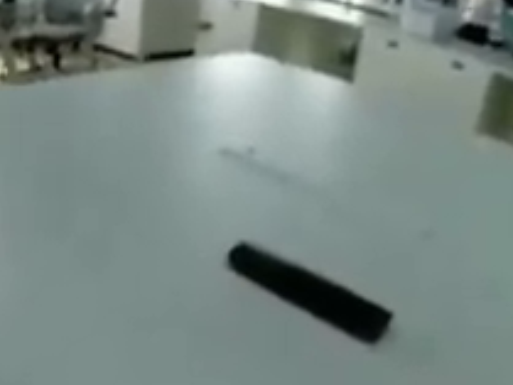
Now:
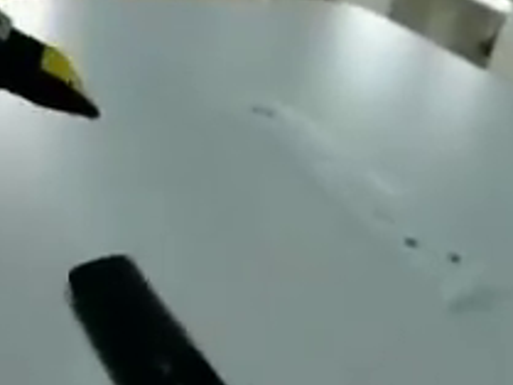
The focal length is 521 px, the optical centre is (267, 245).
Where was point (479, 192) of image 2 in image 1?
[402, 177]
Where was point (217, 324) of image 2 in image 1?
[306, 268]
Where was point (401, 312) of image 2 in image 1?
[390, 247]
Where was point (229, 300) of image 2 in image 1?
[304, 257]
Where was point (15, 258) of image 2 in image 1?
[176, 259]
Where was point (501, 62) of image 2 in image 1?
[365, 73]
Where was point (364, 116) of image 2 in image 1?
[311, 143]
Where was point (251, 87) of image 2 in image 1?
[230, 136]
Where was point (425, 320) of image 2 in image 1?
[403, 249]
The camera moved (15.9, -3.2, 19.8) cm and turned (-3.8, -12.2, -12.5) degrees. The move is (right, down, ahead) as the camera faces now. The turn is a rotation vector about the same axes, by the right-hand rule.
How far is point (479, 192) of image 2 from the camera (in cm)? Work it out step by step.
In image 1: (402, 177)
Lens distortion: too large to triangulate
Estimated depth: about 45.2 cm
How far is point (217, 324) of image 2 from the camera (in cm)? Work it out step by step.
In image 1: (306, 268)
Lens distortion: small
Without the rotation = (306, 268) rotated by (3.8, 12.2, 12.5) degrees = (418, 254)
Shift in x = 418 - 217 = 201 px
Pixels from centre = 418 - 267 = 151 px
Depth = (focal length * move right - pixels from centre * move ahead) / shift = (521 * 15.9 - 151 * 19.8) / 201 = (8283.9 - 2989.8) / 201 = 5294.1 / 201 = 26.3 cm
